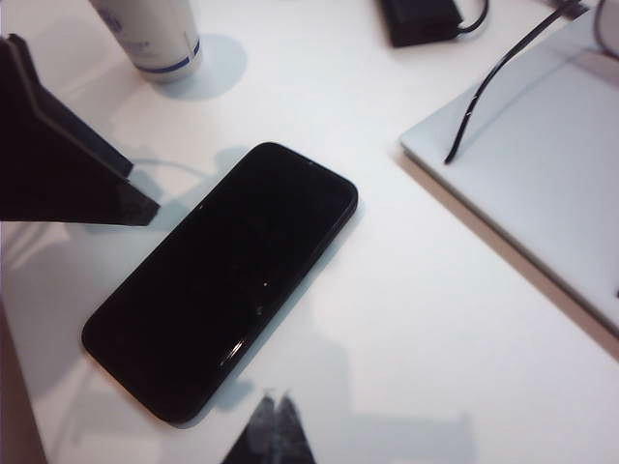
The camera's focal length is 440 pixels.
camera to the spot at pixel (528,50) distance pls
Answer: 12.1 in
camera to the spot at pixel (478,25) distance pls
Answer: 13.1 in
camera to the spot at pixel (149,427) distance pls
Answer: 8.6 in
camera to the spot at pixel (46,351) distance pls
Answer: 9.6 in
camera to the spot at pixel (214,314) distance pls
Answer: 9.2 in
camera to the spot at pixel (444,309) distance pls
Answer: 9.2 in
